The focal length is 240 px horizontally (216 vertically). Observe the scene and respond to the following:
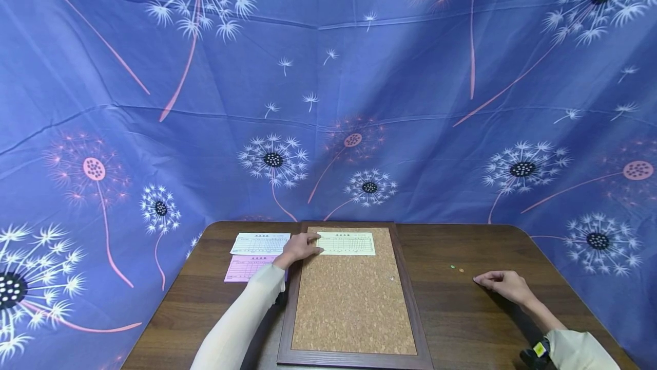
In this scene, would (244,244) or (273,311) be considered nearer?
(273,311)

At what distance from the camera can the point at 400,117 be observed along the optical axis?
506 millimetres

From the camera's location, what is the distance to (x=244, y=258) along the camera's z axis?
2.238ft

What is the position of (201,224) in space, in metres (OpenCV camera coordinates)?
(-0.387, 0.138, 0.762)

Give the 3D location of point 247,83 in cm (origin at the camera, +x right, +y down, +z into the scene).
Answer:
(-14.2, -21.5, 45.2)

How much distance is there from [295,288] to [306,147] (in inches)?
15.18

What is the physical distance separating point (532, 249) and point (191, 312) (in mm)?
934

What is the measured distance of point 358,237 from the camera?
2.358 ft

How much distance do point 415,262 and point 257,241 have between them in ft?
1.540

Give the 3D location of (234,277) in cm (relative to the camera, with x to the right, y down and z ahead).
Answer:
(-23.5, 27.2, 63.8)

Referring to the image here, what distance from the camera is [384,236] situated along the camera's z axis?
0.722 m

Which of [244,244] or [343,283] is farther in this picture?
[244,244]

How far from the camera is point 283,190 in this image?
0.667m

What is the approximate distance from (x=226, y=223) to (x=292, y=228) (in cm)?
23.2

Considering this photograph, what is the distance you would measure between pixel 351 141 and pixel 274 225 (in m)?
0.434

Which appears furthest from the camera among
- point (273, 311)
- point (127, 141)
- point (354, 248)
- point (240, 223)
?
point (240, 223)

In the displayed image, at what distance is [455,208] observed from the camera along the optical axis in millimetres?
727

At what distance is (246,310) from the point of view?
0.416 meters

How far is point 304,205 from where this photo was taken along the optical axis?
0.725m

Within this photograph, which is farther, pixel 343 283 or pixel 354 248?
pixel 354 248

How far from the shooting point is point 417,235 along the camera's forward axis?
2.428 ft

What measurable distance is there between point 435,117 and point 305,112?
0.916 ft

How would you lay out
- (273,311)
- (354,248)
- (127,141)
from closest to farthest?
(127,141) < (273,311) < (354,248)
